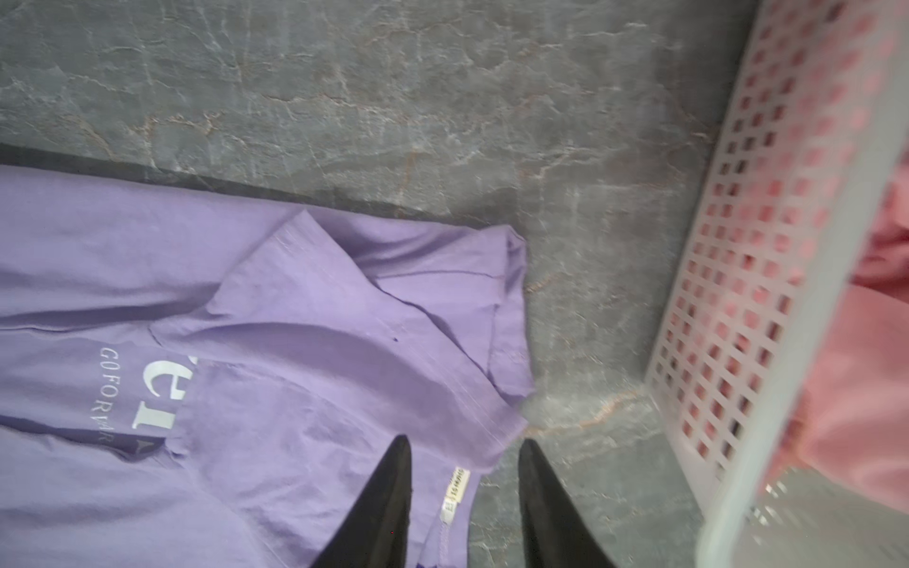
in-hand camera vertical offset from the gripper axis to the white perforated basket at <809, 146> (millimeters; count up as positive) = 74
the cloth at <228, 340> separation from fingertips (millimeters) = 157
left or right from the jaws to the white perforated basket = right
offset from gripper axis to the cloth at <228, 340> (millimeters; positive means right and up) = (-132, -22)
